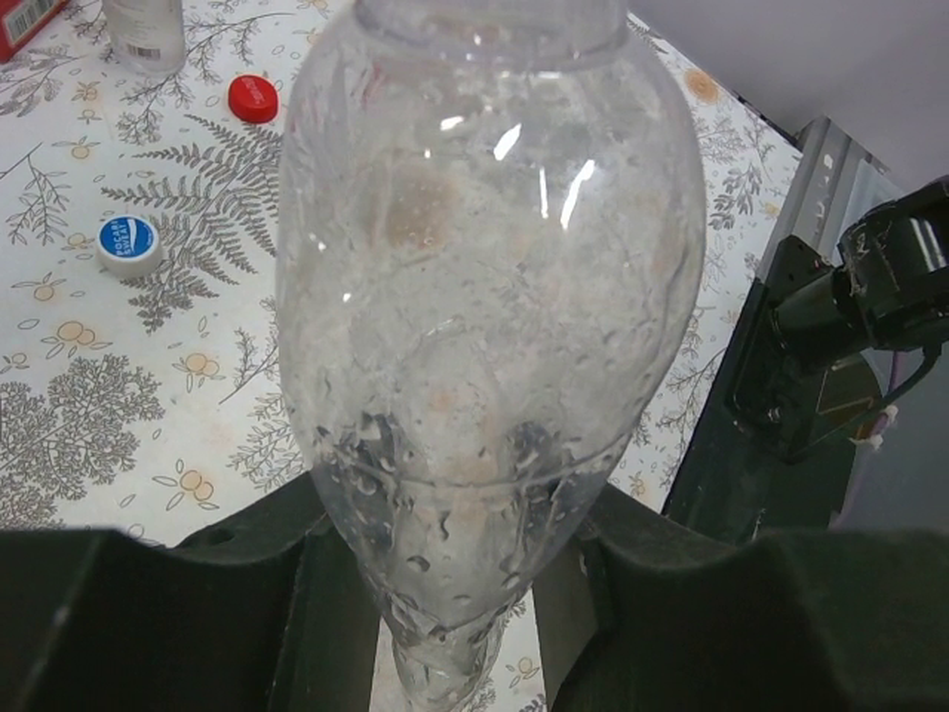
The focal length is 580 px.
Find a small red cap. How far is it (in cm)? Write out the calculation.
Position in the image: (252, 95)
Edges: (229, 98), (278, 98)
Apparent span = 278 - 229 = 49 px
Real span ≈ 2.9 cm
Distance from the camera = focal length * real span / apparent span = 580 * 2.9 / 49 = 34.3 cm
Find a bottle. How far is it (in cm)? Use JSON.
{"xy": [146, 28], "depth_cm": 32.0}
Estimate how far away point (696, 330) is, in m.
0.431
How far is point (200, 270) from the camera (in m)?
0.318
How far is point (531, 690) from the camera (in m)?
0.298
